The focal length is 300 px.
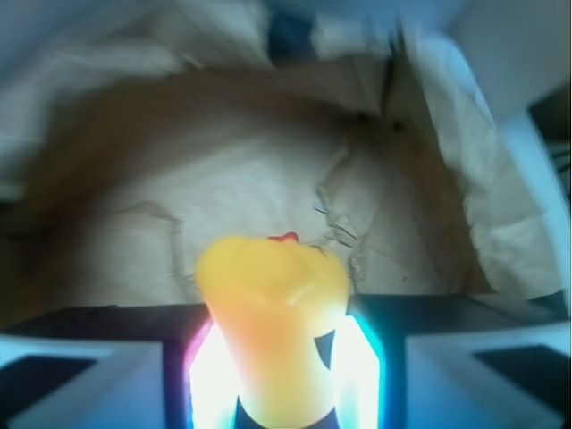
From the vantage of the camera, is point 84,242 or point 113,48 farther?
point 84,242

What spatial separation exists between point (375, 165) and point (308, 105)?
0.058m

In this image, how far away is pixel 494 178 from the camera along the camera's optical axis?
0.283 feet

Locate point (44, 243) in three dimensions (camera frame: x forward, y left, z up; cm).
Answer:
(17.8, 14.5, -1.6)

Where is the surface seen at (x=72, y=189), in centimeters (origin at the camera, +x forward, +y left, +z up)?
(17.2, 12.0, 1.8)

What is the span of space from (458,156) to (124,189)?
17.9cm

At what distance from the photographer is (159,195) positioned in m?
0.187

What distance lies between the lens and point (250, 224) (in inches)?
7.47

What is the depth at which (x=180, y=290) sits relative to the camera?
18.3 centimetres

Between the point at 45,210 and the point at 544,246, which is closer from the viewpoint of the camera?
the point at 544,246

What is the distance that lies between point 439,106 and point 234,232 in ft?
0.440

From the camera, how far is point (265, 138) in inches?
7.53

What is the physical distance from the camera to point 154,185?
0.612 feet

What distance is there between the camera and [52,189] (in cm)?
16.1

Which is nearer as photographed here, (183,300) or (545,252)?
(545,252)

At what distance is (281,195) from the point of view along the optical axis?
0.191 m

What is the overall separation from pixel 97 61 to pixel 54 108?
24mm

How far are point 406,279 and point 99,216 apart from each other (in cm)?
19.9

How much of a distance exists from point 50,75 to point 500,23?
0.766 ft

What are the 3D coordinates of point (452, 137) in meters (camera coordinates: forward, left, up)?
(0.086, -0.054, 0.025)

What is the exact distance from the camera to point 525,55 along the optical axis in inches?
6.02
